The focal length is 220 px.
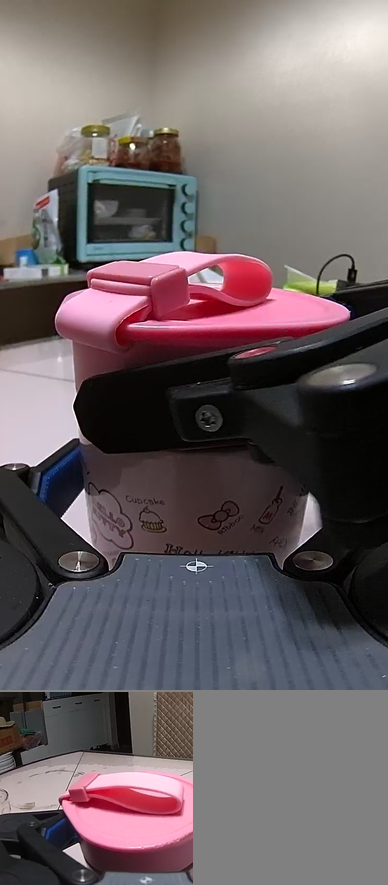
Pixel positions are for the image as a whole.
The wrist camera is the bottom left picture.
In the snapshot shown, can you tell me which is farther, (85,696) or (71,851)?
(85,696)

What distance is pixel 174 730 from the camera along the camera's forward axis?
1145 mm

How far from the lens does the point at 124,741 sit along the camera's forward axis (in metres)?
3.35

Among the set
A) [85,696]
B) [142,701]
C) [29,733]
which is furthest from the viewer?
[85,696]

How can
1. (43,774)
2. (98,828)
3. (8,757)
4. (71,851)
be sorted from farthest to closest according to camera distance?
(8,757), (43,774), (71,851), (98,828)

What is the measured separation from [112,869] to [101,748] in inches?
124.42

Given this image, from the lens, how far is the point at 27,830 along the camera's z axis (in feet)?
0.32

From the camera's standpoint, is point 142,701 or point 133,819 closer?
point 133,819

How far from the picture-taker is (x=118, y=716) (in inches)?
127.78

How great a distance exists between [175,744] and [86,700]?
199.8 cm

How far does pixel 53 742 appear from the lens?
2520 millimetres

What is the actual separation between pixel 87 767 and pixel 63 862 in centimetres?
55.5

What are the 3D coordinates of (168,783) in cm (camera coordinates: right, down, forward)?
(4.2, -0.3, 12.5)

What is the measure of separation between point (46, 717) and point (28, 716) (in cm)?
28.0

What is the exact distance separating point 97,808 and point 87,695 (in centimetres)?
298.0

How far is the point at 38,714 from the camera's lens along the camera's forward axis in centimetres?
235.8

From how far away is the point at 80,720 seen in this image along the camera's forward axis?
2.80 meters

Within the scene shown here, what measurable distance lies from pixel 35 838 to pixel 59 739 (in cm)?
260.0

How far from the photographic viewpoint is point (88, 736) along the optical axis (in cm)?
299.1

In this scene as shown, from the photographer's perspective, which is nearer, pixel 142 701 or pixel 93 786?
pixel 93 786

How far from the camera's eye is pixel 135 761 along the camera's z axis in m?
0.62

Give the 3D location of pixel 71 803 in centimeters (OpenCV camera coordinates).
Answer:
(-1.5, 1.0, 13.6)

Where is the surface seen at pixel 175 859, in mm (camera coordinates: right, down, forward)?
(38, 36, 102)
